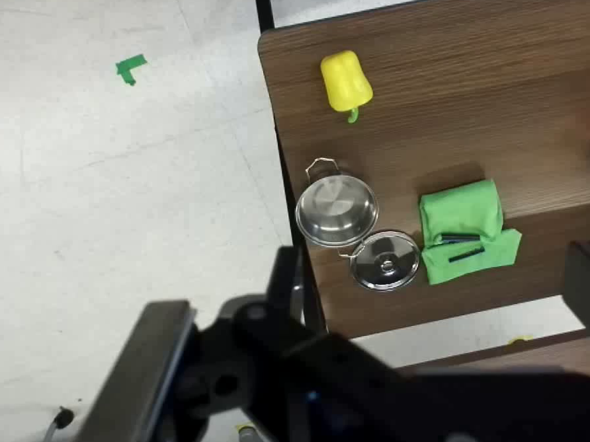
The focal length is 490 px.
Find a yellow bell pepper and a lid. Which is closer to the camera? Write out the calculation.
Yellow bell pepper: at (345, 81), depth ≈ 52.1 cm
Lid: at (387, 255), depth ≈ 66.9 cm
Comparison: 52.1 < 66.9
Closer to the camera: yellow bell pepper
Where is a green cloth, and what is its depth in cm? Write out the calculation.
Position in the image: (460, 210)
Edge pixels: (424, 241), (502, 220)
Size in pixels = sqrt((502 - 424)^2 + (241 - 220)^2) = 81 px
Actual size ≈ 10.7 cm
Distance = focal length * actual size / size in pixels = 490 * 10.7 / 81 = 64.7 cm
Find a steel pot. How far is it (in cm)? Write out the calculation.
Position in the image: (337, 210)
Edge pixels: (308, 239), (355, 177)
Size in pixels = sqrt((355 - 308)^2 + (239 - 177)^2) = 78 px
Actual size ≈ 10.0 cm
Distance = focal length * actual size / size in pixels = 490 * 10.0 / 78 = 62.8 cm
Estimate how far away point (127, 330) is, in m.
1.643
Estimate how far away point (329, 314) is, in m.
0.712
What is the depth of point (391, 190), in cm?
62.4
